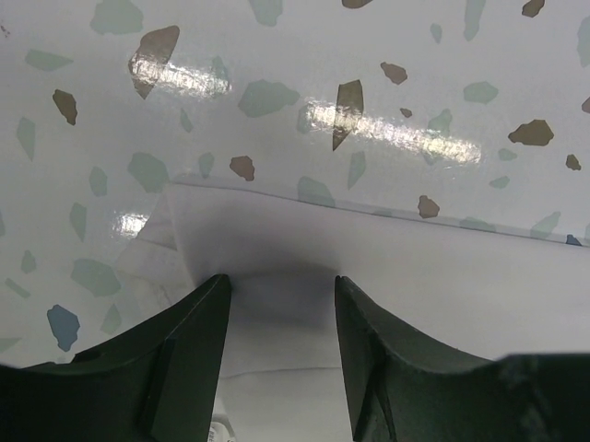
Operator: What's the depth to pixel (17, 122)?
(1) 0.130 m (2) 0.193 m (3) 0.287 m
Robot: 1
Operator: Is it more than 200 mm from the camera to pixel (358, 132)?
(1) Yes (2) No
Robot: 2
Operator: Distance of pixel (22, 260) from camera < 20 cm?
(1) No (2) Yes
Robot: 2
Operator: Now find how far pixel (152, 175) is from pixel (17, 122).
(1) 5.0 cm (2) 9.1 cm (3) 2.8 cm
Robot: 1
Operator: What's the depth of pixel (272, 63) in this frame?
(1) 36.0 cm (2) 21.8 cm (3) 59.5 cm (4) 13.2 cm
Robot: 4
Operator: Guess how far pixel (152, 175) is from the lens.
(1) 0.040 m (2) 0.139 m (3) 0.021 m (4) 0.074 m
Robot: 2
